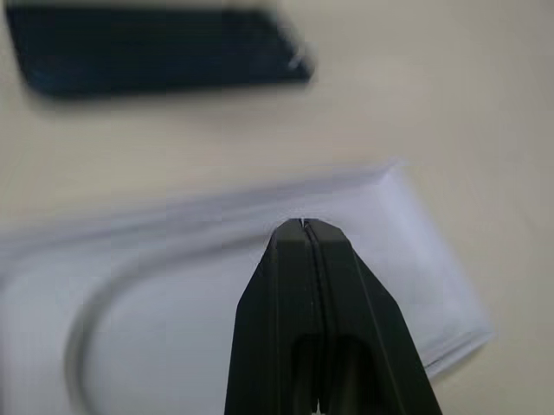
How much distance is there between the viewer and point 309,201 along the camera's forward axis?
153 mm

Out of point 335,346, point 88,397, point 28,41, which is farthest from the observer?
point 28,41

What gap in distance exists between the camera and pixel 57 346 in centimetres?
10.0

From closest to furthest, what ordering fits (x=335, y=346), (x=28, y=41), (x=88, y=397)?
(x=335, y=346), (x=88, y=397), (x=28, y=41)

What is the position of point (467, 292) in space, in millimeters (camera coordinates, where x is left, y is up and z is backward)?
(-89, -39, -155)

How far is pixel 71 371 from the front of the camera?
98 millimetres

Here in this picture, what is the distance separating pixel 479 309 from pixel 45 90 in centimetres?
21.4

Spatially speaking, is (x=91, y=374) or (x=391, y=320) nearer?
(x=391, y=320)

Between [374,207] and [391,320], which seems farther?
[374,207]

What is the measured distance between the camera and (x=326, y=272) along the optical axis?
0.068 metres

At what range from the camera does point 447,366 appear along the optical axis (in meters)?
0.135

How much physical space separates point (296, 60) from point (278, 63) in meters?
0.014

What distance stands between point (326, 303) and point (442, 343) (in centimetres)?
10.6

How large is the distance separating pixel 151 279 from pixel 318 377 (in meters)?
0.069

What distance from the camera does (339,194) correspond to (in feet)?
0.531

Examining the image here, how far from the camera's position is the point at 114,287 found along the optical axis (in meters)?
0.108

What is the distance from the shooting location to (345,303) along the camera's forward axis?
0.063 m

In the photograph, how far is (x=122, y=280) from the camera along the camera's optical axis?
0.358 ft

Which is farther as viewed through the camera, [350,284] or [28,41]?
[28,41]

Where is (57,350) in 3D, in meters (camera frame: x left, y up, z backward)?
(0.064, -0.042, -0.100)

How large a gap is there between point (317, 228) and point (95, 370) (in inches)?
3.08

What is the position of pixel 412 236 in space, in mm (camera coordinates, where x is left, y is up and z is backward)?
(-67, -14, -163)
